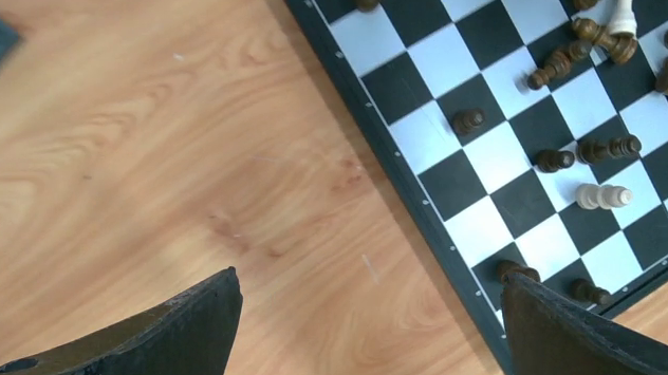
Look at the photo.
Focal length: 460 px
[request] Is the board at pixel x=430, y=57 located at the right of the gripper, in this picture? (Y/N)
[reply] Y
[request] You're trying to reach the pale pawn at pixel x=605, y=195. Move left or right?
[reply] right
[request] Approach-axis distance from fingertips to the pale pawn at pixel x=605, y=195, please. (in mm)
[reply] 111
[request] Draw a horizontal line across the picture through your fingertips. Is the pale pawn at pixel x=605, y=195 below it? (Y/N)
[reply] N
